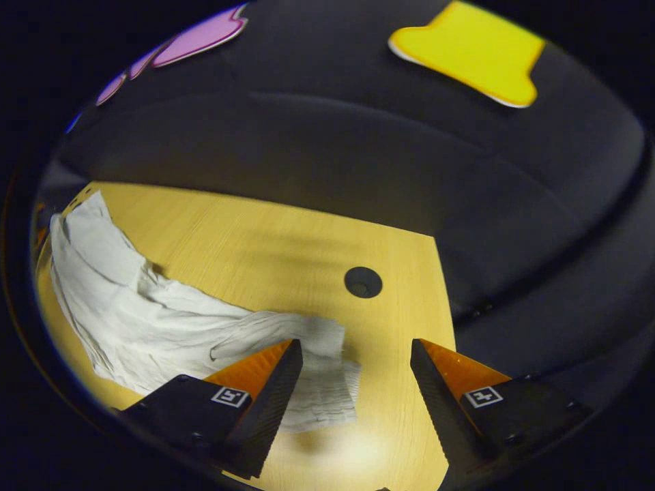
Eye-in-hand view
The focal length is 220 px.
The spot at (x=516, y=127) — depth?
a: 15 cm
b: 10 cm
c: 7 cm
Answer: a
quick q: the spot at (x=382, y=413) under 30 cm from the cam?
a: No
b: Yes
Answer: b
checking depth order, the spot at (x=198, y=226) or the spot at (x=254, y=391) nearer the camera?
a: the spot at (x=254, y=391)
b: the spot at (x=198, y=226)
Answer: a
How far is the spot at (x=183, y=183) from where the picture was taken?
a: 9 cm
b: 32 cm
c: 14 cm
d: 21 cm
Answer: b
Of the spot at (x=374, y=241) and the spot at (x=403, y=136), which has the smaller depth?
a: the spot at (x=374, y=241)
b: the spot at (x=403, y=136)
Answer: b
